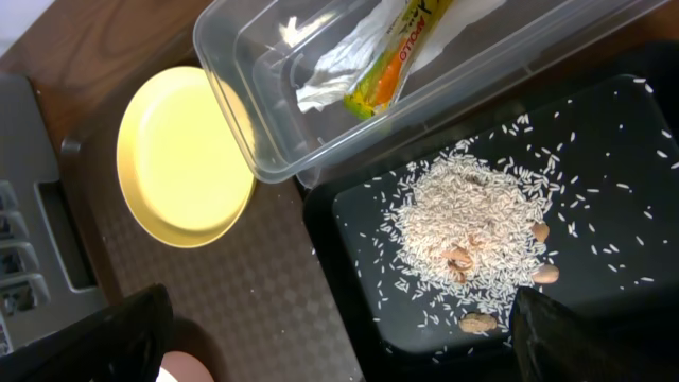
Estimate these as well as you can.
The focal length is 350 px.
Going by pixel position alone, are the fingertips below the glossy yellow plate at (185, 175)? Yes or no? Yes
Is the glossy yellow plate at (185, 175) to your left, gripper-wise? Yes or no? Yes
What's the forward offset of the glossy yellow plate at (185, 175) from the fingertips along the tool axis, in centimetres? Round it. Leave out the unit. 27
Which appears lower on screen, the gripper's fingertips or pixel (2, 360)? Pixel (2, 360)
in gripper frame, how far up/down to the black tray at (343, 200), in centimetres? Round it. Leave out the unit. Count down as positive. 7
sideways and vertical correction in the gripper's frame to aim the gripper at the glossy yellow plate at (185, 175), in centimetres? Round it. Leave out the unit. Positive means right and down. -17, 7
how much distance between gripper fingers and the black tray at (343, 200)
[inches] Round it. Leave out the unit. 9
